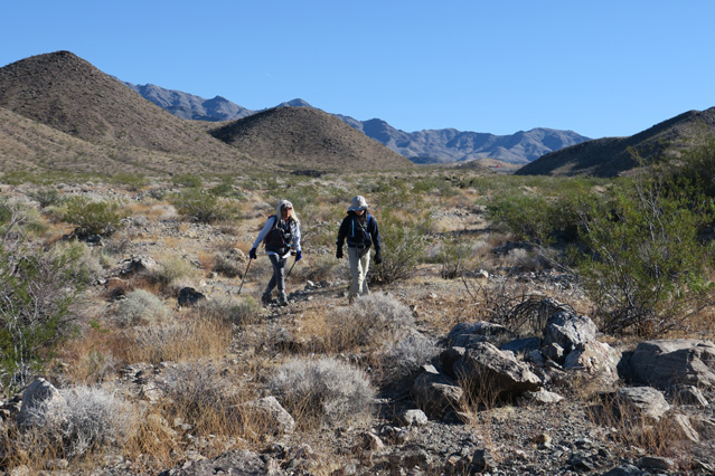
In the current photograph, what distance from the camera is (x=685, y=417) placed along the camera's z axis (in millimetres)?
3823

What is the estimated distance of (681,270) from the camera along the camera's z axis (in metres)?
6.10

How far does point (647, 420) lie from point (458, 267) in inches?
254

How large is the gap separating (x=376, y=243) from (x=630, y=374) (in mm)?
4044

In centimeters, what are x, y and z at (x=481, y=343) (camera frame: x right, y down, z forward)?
(115, 98, 479)

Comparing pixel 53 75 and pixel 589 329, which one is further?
pixel 53 75

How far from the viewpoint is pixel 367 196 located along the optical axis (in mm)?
27420

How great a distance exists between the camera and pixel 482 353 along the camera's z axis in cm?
466

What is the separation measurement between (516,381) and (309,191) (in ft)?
73.1

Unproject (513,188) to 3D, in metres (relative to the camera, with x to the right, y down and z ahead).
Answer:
(9.53, -3.05, 31.79)

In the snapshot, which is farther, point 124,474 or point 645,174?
point 645,174

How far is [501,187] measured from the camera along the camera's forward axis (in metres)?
33.6

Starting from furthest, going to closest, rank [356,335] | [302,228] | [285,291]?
[302,228] > [285,291] > [356,335]

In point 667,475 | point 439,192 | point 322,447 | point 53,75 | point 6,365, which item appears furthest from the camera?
point 53,75

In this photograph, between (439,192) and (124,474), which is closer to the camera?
(124,474)

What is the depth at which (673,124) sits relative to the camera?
2976 inches

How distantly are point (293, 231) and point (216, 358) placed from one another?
309cm

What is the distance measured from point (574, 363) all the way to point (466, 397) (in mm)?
1233

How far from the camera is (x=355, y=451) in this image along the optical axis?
3.83 metres

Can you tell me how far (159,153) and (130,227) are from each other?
52.3 metres

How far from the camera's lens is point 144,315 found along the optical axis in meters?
7.40

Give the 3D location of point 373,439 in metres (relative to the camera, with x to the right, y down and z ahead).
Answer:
(0.12, 1.52, 3.90)

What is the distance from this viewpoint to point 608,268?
6434 mm
